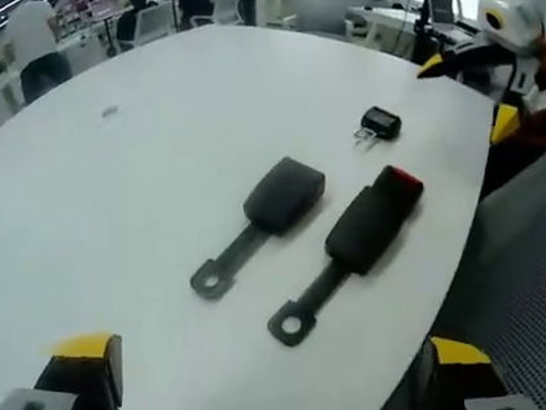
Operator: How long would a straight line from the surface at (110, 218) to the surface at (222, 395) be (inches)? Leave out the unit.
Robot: 8
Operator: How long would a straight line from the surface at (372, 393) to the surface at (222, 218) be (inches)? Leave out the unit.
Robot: 8
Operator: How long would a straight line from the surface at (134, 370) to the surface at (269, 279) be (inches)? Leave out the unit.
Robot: 5
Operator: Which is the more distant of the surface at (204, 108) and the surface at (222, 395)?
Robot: surface at (204, 108)
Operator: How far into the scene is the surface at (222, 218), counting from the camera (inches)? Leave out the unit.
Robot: 10
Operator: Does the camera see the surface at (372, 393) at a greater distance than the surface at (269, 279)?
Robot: No
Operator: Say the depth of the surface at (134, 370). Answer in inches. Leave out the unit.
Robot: 6
